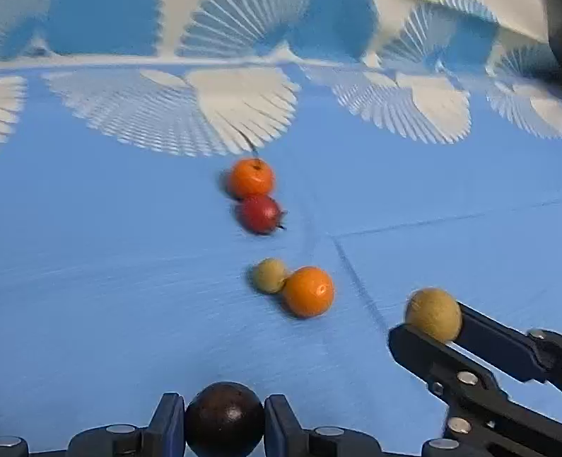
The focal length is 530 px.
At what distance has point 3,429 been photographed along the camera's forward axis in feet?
0.87

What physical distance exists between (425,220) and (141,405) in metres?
0.34

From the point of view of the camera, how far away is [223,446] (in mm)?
131

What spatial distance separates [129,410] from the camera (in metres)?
0.30

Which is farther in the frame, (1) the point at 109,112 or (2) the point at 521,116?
(2) the point at 521,116

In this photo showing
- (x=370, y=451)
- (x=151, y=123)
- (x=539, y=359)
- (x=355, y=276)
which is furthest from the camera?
(x=151, y=123)

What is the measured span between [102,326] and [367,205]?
278mm

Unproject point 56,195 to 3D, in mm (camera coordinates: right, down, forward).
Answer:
(-177, -29, 391)

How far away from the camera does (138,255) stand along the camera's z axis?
1.251 ft

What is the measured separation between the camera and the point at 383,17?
655mm

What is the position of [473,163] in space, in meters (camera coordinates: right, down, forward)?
(0.241, -0.084, 0.624)

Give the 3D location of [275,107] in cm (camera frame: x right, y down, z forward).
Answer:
(-0.5, -13.1, 55.8)

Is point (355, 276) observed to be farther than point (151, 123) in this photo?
No

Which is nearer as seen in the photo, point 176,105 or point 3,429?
point 3,429

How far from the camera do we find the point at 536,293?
0.51 metres

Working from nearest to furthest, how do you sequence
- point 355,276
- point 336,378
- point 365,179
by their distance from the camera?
point 336,378 → point 355,276 → point 365,179

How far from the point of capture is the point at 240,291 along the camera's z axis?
1.281 feet

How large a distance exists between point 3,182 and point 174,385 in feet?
0.71

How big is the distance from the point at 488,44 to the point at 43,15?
26.78 inches

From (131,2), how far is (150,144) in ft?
0.53

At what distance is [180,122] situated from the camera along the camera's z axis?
1.619ft

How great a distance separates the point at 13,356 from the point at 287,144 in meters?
0.33

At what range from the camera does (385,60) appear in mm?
708
